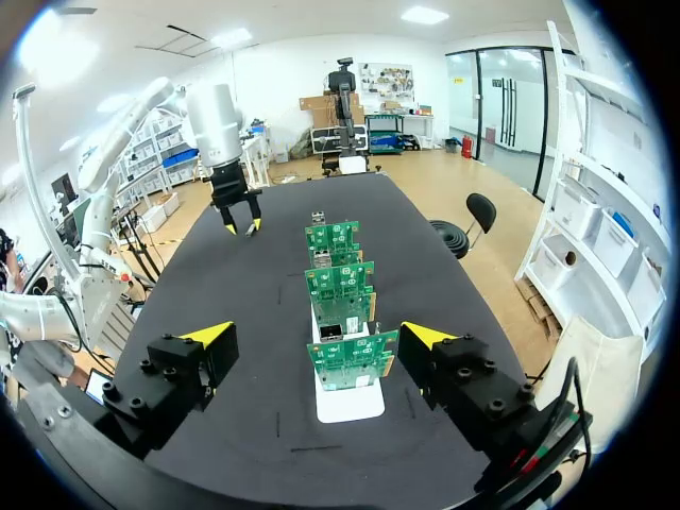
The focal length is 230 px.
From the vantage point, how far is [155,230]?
2431 millimetres

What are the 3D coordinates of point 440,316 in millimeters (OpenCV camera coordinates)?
(177, 106, 303)

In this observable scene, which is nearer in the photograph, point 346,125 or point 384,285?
point 384,285

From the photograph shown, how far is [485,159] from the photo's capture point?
10.424 ft

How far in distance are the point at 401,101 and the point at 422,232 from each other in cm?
399.0

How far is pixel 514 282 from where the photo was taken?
1.147 meters

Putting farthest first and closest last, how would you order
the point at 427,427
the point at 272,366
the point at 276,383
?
the point at 272,366 → the point at 276,383 → the point at 427,427

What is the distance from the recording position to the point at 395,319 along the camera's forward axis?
0.315 meters

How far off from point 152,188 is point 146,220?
208.3 centimetres

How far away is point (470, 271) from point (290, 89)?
11.822 ft

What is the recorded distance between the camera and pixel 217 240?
54.4 cm

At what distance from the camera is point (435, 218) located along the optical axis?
184.1cm

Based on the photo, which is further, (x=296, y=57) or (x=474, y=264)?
(x=296, y=57)

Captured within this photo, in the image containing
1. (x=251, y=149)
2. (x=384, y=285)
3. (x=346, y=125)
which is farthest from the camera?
(x=251, y=149)

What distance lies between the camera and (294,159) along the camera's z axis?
3.505 metres

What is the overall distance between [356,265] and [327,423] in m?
0.190

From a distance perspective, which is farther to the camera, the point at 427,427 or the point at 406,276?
the point at 406,276

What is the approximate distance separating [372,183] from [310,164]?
273.5 cm

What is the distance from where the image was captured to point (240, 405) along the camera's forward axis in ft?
0.727

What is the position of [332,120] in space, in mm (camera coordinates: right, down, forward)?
(92, -1967, 3076)

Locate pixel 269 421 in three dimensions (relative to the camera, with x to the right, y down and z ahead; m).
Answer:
(-0.069, 0.211, 0.205)

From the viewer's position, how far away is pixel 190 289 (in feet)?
1.331

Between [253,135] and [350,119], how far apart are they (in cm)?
122.3
